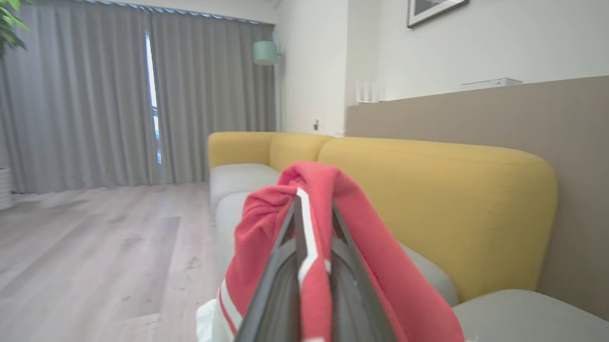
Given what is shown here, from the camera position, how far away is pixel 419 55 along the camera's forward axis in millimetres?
1544

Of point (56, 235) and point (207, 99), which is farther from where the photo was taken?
point (207, 99)

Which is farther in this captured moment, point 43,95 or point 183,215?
point 43,95

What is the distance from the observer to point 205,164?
3332mm

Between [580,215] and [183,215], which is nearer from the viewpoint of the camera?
[580,215]

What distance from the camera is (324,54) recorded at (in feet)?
6.95

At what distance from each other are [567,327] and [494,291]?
9.35 inches

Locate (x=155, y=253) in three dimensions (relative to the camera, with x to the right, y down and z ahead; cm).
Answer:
(-85.2, 47.6, 144.7)

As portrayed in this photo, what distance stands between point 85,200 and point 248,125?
1.94 m

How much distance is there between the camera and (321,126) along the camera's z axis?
224.5 centimetres

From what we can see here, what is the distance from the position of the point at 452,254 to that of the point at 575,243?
0.37 meters

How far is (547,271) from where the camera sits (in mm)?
748

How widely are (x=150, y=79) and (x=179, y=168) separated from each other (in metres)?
1.07

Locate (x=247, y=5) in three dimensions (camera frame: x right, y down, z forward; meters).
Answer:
(-0.697, -2.019, 3.212)

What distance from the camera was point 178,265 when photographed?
4.376 feet

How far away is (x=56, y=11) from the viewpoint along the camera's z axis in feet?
8.61

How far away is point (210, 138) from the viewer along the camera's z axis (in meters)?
2.62
